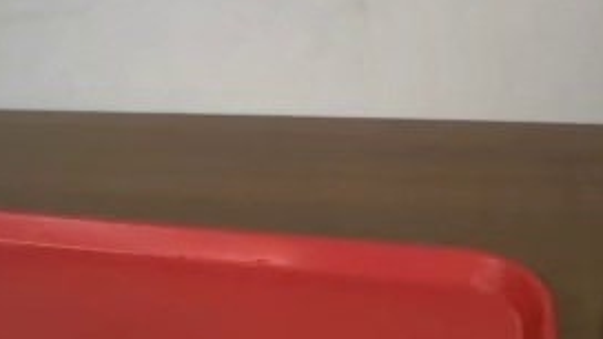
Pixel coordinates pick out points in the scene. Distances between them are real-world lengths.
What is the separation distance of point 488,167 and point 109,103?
348mm

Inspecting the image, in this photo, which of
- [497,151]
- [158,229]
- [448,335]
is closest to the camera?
[448,335]

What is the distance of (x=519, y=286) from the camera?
0.38 metres

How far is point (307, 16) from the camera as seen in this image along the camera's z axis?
0.60 m

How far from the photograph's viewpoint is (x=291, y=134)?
1.987 ft

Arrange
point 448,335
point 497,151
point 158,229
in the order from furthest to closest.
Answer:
point 497,151
point 158,229
point 448,335

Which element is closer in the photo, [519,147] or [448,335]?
[448,335]

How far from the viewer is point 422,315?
0.38 metres

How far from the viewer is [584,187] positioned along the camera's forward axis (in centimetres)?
49.5

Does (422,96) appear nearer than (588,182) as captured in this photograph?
No

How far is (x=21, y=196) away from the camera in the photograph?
0.54 meters

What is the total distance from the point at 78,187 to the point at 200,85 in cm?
15.5

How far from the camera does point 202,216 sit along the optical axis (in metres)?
0.49

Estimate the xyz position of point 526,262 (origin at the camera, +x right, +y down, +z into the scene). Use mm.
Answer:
(135, 56, 420)

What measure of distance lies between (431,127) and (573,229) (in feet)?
0.59

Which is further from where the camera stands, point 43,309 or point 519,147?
point 519,147

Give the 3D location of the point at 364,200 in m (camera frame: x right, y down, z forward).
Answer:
(0.045, 0.022, 0.498)

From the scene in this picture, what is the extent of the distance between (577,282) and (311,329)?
155 millimetres

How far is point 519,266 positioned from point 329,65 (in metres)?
0.29

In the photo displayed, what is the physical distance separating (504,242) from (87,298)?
0.25 meters

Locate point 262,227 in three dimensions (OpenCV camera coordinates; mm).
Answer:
(-24, 38, 475)

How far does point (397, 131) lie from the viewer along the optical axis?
0.60 m

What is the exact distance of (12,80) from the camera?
26.77 inches
